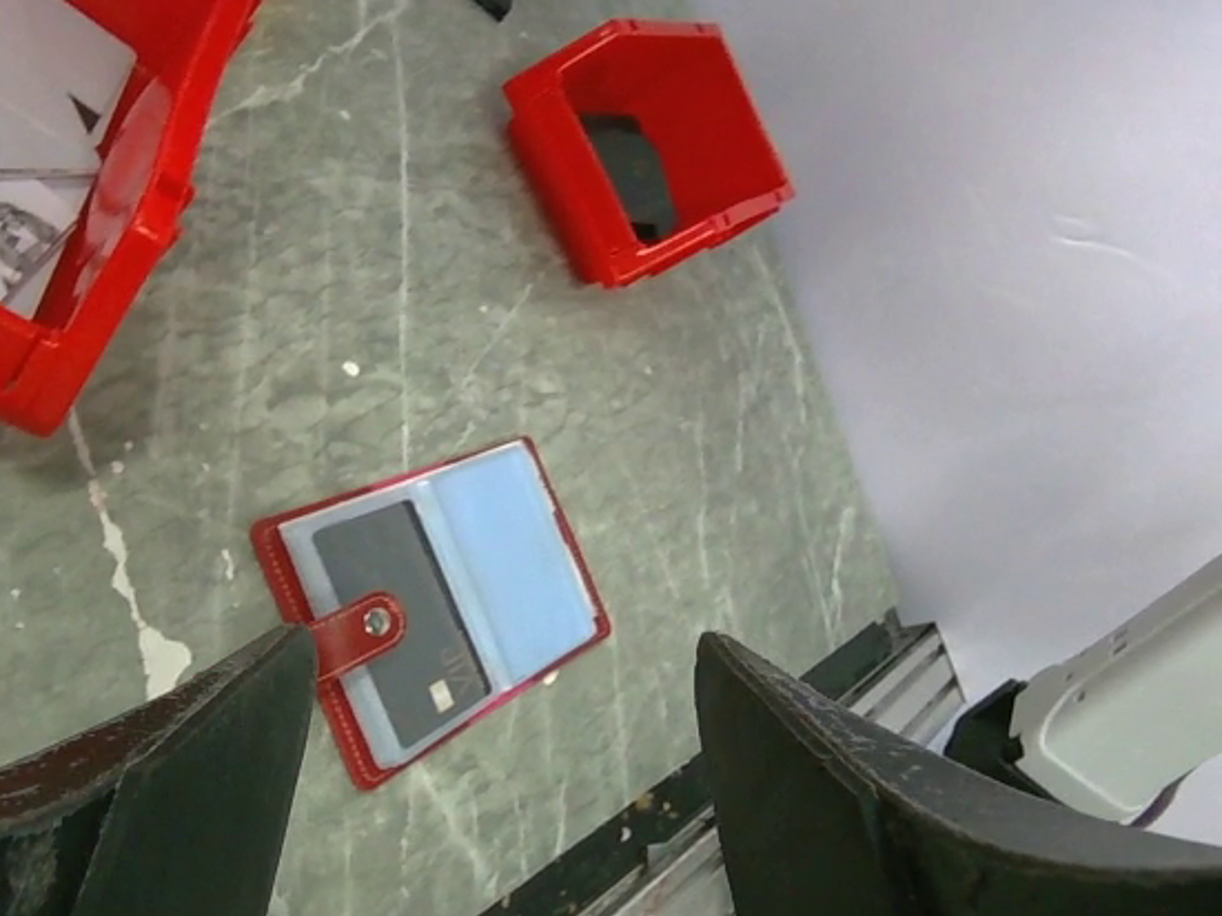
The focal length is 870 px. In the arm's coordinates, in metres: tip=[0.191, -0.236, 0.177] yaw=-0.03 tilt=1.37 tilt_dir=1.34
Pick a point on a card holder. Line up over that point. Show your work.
Card holder: at (433, 604)
Where the gripper would land: (130, 762)
Offset right in the picture ≈ 0.101 m
Offset up in the picture ≈ 0.073 m
Picture right, in the arm's axes = (cos(yaw), sin(yaw)) = (cos(-0.03), sin(-0.03)) = (1.000, -0.030)
Picture up, in the arm's axes = (-sin(yaw), cos(yaw)) = (0.030, 1.000)
Move = offset right × picture right + offset up × picture up = 0.101 × (1.000, -0.030) + 0.073 × (0.030, 1.000) = (0.103, 0.070) m
Goal = tip + move = (0.191, -0.236) + (0.103, 0.070) = (0.294, -0.166) m
Length of the move = √(0.103² + 0.070²) = 0.125 m
Lined up to begin with (within 0.02 m)? 0.125 ≥ 0.02, so no
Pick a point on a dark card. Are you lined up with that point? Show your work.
Dark card: at (382, 582)
Where the gripper would land: (130, 762)
Offset right in the picture ≈ 0.076 m
Offset up in the picture ≈ 0.075 m
Picture right, in the arm's axes = (cos(yaw), sin(yaw)) = (cos(-0.03), sin(-0.03)) = (1.000, -0.030)
Picture up, in the arm's axes = (-sin(yaw), cos(yaw)) = (0.030, 1.000)
Move = offset right × picture right + offset up × picture up = 0.076 × (1.000, -0.030) + 0.075 × (0.030, 1.000) = (0.078, 0.073) m
Goal = tip + move = (0.191, -0.236) + (0.078, 0.073) = (0.269, -0.163) m
Length of the move = √(0.078² + 0.073²) = 0.107 m
Lined up (within 0.02 m)? 0.107 ≥ 0.02, so no
